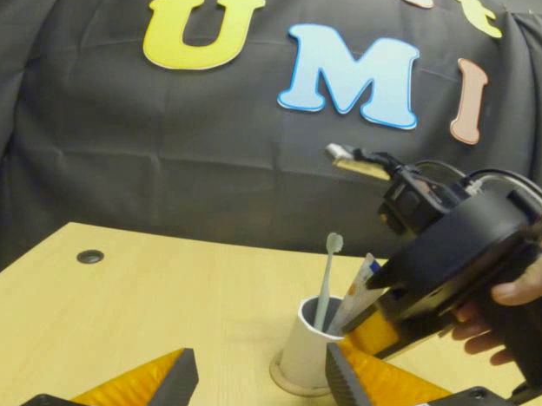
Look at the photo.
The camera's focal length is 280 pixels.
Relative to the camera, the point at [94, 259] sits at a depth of 49.4 centimeters.
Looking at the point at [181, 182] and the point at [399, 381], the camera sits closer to the point at [399, 381].
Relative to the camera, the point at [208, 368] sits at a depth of 29.4 centimeters.
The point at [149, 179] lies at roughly 73.4 centimeters from the camera.
